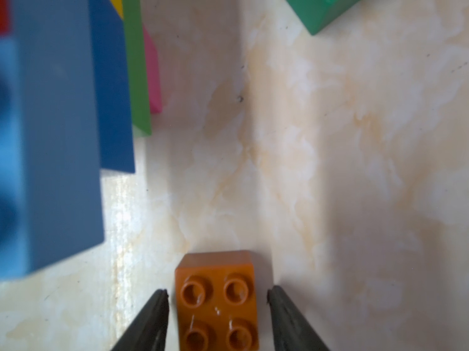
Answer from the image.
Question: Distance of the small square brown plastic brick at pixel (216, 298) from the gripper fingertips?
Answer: About 0.012 meters from the small square brown plastic brick at pixel (216, 298).

